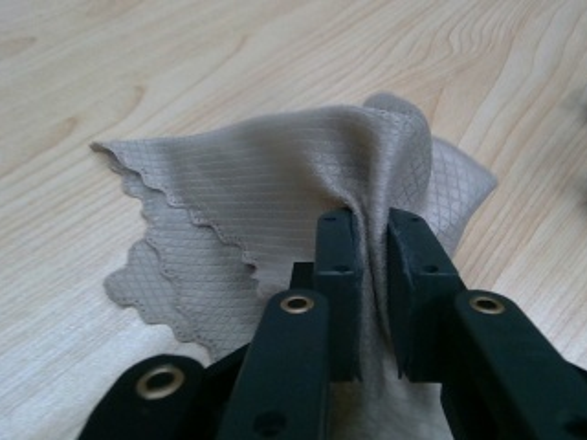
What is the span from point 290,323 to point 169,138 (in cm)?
13.8

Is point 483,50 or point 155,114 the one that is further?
point 483,50

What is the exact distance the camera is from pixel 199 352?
128 millimetres

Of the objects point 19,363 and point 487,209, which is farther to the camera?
point 487,209

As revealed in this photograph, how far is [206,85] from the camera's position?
20.1 cm

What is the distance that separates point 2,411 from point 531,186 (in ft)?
0.747

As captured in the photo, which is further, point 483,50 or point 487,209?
point 483,50

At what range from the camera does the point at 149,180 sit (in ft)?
0.558

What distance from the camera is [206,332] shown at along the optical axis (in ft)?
0.431

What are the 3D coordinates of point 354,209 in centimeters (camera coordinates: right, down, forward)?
(1.7, -0.3, 10.6)

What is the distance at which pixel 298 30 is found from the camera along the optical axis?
22.7 centimetres

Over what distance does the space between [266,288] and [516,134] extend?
16.0 cm

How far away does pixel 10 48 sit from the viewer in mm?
202

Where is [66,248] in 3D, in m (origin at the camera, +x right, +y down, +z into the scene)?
(-0.084, 0.011, 0.156)

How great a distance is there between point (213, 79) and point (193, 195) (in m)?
0.072

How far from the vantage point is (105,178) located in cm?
17.1

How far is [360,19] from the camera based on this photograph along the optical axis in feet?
0.780
